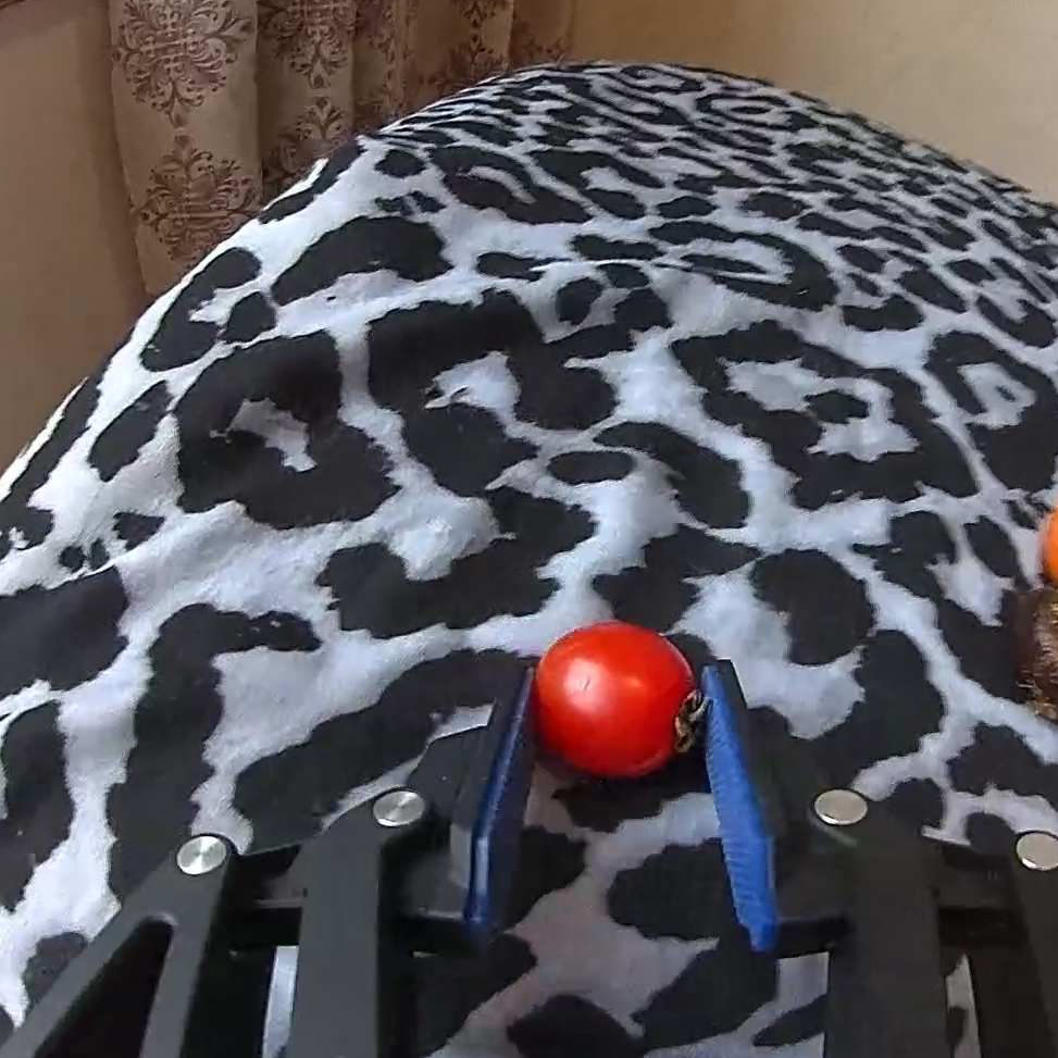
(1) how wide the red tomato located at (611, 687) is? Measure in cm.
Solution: Approximately 2.6 cm
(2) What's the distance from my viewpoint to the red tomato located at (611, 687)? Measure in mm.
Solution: Approximately 109 mm
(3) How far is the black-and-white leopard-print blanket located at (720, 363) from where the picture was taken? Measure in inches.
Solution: Approximately 7.8 in
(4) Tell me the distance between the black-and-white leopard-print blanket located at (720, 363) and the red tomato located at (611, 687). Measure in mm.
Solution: Approximately 120 mm
